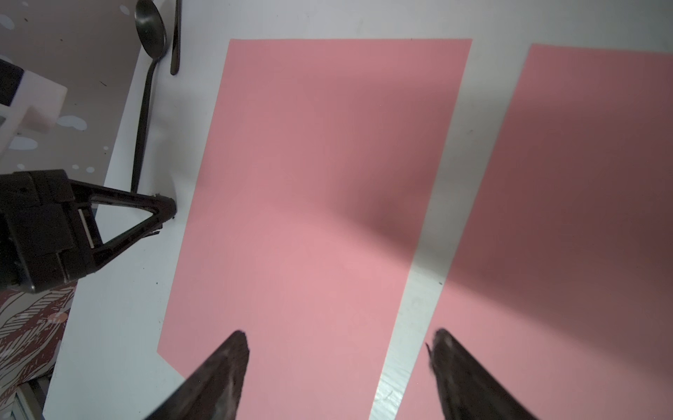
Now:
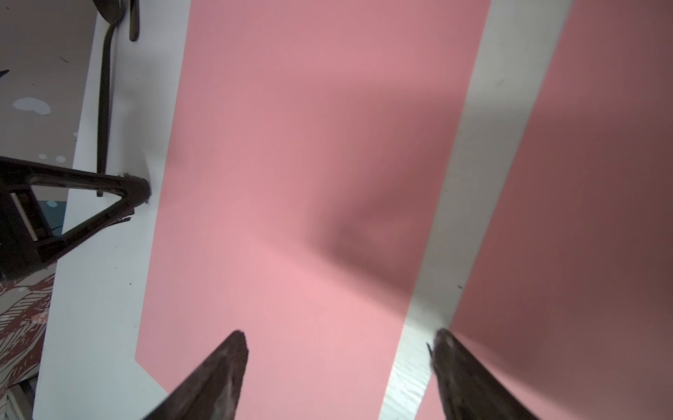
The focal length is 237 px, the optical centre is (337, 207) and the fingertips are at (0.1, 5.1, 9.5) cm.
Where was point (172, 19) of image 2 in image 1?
[210, 60]
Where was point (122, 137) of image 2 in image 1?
[156, 160]
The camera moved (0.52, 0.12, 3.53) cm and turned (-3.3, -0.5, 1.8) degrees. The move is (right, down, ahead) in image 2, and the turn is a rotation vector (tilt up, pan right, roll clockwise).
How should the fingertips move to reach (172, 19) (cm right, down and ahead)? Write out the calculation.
In image 1: (210, 60)
Lens distortion: small
Without the rotation = (210, 60) rotated by (3.3, 0.5, -1.8) degrees = (203, 45)
Disparity in x = 203 − 172 = 31 px
Pixels from centre = 203 − 337 = -134 px
Depth = (focal length × move right − pixels from centre × move ahead) / disparity = (237 × 0.52 − (-134) × 3.53) / 31 = (123.24 − (-473.02)) / 31 = 596.26 / 31 = 19.2 cm
Right of the camera ≈ -13.4 cm
Down from the camera ≈ -14.3 cm
Offset = (right, down, depth) − fingertips = (-13.4, -14.3, 19.2) − (0.1, 5.1, 9.5) = (-13.5, -19.4, 9.7) cm
Between the fingers? no
